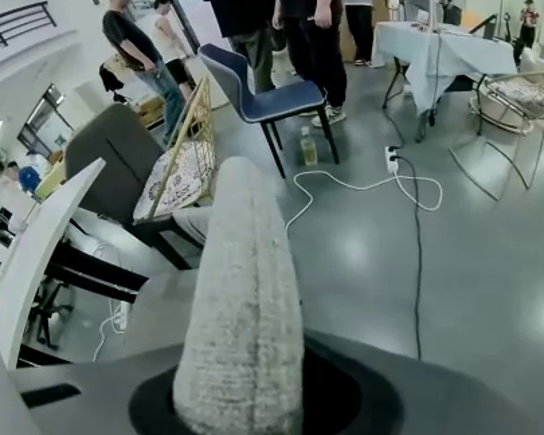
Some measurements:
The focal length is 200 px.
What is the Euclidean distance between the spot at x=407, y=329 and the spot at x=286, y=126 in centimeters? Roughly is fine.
161 centimeters
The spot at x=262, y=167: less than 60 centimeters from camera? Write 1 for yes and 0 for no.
0
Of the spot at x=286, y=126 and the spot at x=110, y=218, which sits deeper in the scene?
the spot at x=286, y=126
